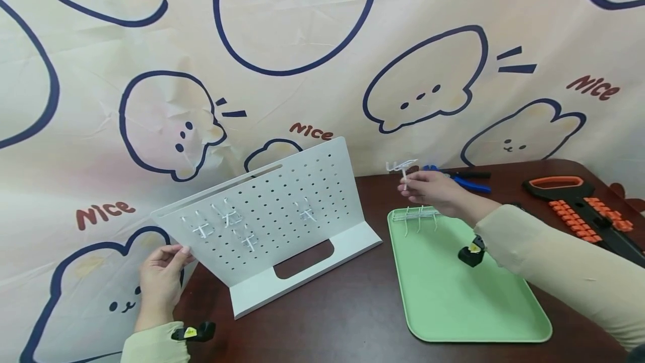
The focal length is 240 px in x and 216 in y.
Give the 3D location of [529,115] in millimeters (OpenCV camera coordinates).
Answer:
(469, -172, 563)

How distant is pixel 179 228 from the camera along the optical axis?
40.2 cm

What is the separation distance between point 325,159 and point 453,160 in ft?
1.366

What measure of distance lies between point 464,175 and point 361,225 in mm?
327

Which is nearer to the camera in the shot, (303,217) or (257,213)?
(257,213)

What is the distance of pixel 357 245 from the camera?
0.557 m

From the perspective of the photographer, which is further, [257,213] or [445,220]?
[445,220]

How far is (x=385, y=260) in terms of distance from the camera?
53.2 cm

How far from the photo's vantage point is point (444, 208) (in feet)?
1.322

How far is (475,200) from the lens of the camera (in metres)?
0.370

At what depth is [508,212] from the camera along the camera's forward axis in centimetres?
32.8

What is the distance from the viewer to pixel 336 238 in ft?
1.907

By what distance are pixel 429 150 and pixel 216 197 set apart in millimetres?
556

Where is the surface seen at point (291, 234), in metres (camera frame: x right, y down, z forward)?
(-0.083, 0.128, 0.530)

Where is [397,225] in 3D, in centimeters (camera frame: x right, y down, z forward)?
(16.6, 11.6, 57.8)

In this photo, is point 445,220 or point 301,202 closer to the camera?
point 301,202

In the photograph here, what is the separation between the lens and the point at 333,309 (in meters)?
0.465

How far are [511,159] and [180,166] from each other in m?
0.856

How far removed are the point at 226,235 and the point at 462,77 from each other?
61.7 cm

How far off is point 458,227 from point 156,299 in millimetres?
593

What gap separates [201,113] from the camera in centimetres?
58.1
